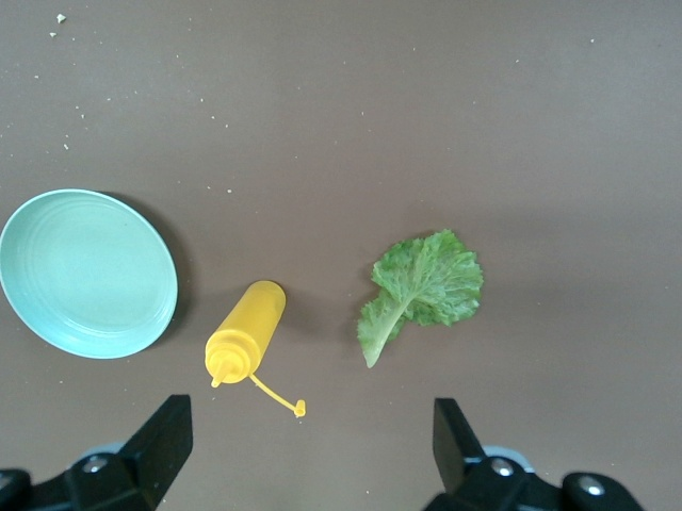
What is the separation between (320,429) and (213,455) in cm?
15.0

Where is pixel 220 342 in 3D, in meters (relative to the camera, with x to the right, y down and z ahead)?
(-0.100, 0.069, 0.334)

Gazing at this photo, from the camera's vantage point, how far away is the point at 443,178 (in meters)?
0.44

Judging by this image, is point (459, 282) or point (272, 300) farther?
point (459, 282)

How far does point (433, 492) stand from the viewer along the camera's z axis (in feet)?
1.82

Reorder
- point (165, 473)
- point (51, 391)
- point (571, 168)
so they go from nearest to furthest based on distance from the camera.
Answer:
1. point (165, 473)
2. point (571, 168)
3. point (51, 391)

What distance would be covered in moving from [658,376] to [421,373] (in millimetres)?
289

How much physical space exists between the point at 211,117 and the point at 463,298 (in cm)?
33.4

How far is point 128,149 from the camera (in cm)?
43.7

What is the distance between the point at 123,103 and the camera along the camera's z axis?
1.390 feet

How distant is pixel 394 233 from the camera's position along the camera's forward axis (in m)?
0.46

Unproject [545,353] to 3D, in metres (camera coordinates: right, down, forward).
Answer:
(0.242, 0.116, 0.493)

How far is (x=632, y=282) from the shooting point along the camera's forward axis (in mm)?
465

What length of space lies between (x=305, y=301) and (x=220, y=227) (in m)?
0.13

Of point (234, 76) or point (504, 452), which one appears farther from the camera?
point (504, 452)

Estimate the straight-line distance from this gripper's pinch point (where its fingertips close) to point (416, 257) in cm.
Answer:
30.8

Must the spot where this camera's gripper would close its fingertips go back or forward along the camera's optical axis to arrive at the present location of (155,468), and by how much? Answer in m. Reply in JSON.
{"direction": "back", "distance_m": 0.043}

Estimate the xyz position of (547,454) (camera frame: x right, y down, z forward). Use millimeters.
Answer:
(266, 257, 534)

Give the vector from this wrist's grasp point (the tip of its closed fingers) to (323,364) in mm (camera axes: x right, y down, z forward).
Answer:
(-14, 72, 341)

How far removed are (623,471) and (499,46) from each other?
0.55 m

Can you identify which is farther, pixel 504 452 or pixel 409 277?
pixel 504 452

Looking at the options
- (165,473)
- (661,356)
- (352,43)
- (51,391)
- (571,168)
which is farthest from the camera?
(51,391)

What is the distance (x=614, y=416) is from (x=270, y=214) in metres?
0.49

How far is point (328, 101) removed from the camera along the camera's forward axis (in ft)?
1.37

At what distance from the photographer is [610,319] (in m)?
0.48

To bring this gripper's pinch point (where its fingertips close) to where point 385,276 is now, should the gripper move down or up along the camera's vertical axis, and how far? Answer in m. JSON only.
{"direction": "up", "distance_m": 0.039}

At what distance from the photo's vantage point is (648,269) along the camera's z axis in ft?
1.51
